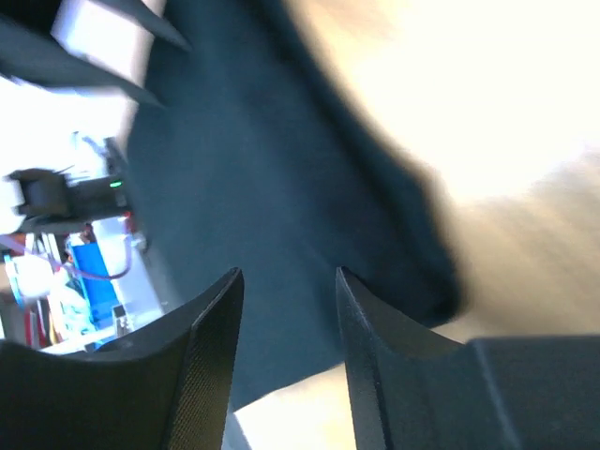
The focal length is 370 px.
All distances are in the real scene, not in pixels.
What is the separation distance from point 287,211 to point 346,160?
1.86 inches

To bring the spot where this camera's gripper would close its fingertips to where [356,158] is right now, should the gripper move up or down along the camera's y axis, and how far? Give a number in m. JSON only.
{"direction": "up", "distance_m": 0.049}

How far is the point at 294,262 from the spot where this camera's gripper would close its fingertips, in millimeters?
55

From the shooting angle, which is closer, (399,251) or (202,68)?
(399,251)

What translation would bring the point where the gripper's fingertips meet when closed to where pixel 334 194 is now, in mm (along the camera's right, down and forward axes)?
(20, -34, 20)

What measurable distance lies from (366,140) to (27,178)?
0.48 metres

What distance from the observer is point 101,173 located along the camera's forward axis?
0.52m

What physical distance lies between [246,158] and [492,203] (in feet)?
0.44

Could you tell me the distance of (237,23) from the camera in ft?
0.62

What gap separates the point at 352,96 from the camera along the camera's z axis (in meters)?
0.16

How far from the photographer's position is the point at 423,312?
0.480ft

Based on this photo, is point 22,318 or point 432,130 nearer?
point 432,130

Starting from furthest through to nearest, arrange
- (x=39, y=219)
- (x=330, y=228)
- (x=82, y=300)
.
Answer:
(x=82, y=300)
(x=39, y=219)
(x=330, y=228)

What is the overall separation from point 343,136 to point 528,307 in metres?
0.10

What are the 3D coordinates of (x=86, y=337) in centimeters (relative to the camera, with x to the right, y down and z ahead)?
(-99.5, 51.0, 169.6)

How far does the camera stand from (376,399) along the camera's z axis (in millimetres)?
76

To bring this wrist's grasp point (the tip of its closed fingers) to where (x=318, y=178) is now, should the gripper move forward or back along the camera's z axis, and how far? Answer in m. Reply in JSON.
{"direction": "forward", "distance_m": 0.025}

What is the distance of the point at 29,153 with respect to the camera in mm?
465

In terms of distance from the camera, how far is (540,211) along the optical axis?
110 millimetres

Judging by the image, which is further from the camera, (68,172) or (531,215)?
(68,172)

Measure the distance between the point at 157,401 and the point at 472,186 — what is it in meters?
0.11

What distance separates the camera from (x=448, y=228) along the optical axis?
0.14m

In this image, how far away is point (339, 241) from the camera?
171 mm

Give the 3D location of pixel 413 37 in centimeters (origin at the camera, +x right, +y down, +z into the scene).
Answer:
(3.9, -6.7, 12.8)

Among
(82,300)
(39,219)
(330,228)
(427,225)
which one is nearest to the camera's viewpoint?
(427,225)

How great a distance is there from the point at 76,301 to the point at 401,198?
1.87m

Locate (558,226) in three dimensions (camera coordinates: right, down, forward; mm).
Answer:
(75, 0, 107)
